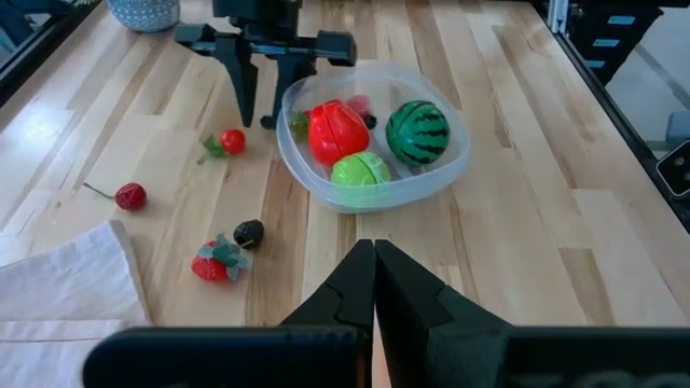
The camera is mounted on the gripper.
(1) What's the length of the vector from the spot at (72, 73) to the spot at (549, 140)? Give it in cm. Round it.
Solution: 60 cm
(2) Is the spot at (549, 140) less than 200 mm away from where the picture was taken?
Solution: no
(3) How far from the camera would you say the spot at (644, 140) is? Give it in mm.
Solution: 411 mm
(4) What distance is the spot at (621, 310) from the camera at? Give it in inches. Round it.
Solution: 11 in
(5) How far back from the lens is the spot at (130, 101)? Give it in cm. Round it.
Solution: 42 cm
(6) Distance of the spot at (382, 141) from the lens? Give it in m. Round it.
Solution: 0.38 m
